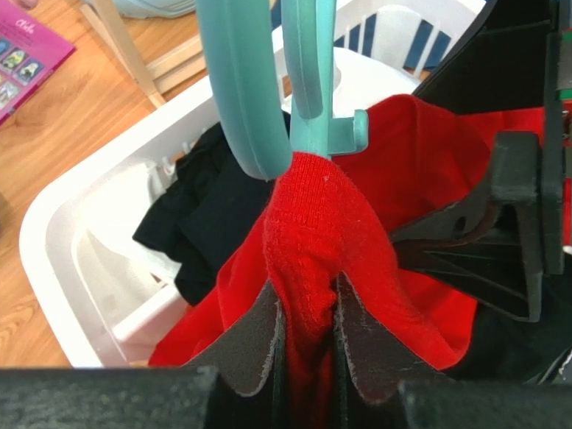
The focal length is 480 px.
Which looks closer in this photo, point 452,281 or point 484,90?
point 452,281

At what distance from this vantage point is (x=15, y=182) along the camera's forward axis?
517 mm

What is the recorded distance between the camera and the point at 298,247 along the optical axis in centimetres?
10.4

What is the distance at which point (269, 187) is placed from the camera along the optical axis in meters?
0.347

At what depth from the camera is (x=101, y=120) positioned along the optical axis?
536 mm

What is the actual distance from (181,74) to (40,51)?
17.0 cm

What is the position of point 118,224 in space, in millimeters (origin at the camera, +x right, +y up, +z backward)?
(-125, -7, -367)

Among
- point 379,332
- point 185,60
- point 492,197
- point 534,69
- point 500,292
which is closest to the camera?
point 379,332

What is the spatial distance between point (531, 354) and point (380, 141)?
0.158 m

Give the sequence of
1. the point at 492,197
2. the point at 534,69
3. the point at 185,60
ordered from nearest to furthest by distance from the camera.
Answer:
1. the point at 492,197
2. the point at 534,69
3. the point at 185,60

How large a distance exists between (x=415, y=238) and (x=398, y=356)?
12.0 cm

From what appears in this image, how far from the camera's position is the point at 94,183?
36.1 centimetres

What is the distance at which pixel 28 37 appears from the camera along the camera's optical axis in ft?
1.853

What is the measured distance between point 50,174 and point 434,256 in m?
0.451

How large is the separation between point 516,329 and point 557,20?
0.176 meters

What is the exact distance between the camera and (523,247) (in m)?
0.147

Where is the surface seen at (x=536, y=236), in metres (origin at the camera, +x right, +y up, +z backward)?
(0.076, -0.007, -0.141)

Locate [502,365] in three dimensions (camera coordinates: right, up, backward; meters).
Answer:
(0.133, -0.092, -0.283)

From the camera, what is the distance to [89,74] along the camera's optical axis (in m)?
0.555

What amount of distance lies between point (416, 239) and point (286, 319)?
0.353ft

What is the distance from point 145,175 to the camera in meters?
0.380

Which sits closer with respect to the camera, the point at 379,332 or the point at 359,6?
the point at 379,332

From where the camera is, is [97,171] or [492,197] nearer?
[492,197]
